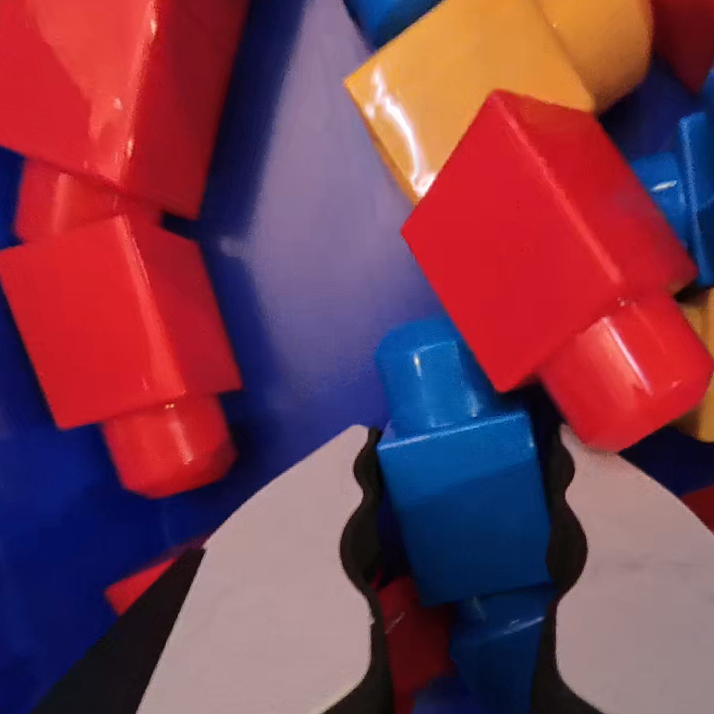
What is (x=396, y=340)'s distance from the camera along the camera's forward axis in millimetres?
128

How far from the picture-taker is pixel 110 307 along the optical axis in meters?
0.143

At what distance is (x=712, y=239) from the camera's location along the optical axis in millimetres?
109

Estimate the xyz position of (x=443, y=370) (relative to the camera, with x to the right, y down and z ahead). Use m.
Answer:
(0.019, 0.004, 0.120)

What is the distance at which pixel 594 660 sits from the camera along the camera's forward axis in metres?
0.064

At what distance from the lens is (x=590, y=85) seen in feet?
0.415

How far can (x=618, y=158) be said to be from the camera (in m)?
0.114

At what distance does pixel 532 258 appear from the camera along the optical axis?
0.333 ft

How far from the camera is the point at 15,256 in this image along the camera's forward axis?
0.481 feet

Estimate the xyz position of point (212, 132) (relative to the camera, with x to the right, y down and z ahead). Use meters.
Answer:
(-0.030, -0.050, 0.165)

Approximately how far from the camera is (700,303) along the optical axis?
0.116 m
